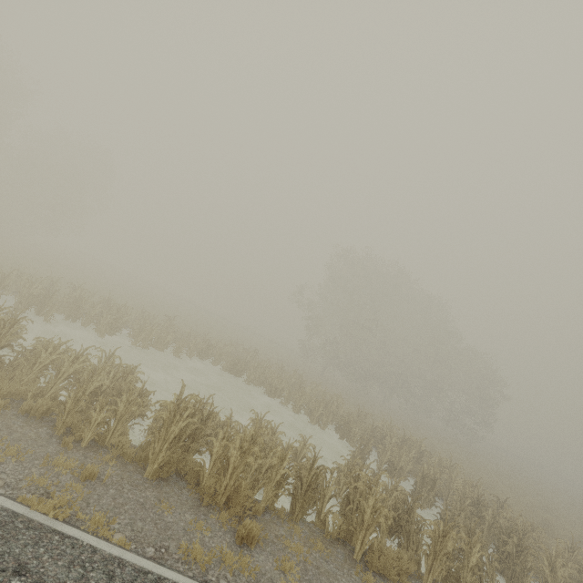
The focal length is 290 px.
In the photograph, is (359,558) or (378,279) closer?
(359,558)

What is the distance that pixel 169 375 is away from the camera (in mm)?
16688

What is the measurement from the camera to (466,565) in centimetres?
803

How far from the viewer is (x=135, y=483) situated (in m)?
6.56

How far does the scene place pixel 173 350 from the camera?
776 inches

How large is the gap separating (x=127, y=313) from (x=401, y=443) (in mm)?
18565

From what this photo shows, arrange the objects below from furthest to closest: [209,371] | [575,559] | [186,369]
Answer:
[209,371] → [186,369] → [575,559]

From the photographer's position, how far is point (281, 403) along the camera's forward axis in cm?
1914

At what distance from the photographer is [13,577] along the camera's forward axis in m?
3.78

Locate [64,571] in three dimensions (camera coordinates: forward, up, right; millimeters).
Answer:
(4105, -3945, -3201)

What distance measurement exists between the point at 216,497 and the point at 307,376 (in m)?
25.4

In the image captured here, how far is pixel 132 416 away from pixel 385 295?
31.5m

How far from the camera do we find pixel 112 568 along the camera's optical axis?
4441mm

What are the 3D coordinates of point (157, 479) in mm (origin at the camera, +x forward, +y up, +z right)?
(6980, -4505, -3218)

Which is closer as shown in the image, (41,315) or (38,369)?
(38,369)

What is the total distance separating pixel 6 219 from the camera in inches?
1335

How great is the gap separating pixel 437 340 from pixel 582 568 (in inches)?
986

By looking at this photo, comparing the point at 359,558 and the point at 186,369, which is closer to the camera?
the point at 359,558

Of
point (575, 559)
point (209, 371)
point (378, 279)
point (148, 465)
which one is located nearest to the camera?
point (148, 465)

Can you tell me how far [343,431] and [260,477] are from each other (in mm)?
10174

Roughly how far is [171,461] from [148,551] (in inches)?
80.6
